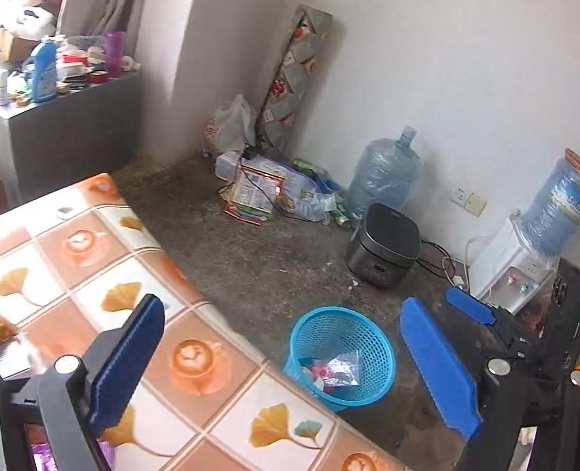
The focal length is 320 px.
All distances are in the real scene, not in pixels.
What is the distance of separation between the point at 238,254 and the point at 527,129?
1.331 metres

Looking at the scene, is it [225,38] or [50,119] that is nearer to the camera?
[50,119]

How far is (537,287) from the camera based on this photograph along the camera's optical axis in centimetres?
113.7

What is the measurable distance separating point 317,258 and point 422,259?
0.552 m

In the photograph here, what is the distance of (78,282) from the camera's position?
0.985ft

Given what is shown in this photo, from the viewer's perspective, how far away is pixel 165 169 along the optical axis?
1286 mm

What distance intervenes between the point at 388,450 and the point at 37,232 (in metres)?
0.920

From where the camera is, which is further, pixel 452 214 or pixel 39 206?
pixel 452 214

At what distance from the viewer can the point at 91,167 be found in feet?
3.324

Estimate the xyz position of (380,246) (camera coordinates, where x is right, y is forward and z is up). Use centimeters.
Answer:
(30.2, 105.1, -3.8)

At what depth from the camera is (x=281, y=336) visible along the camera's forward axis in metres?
0.899

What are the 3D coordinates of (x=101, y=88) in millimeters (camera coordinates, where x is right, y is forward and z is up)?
(-624, 859, 480)

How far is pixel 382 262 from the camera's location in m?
1.082

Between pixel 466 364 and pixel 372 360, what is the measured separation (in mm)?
734

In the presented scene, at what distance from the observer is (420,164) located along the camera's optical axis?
125.5cm

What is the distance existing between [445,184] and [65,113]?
155.8 centimetres

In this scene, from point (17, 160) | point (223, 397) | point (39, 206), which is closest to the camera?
point (223, 397)

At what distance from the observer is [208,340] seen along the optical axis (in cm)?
31.2

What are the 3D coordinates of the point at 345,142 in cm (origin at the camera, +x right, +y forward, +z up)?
(27.2, 150.9, 44.8)

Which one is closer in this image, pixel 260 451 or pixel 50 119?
pixel 260 451

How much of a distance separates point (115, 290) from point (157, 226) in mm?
785

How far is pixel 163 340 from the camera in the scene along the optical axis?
0.961 ft

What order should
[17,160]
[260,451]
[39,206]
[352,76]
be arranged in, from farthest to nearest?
1. [352,76]
2. [17,160]
3. [39,206]
4. [260,451]
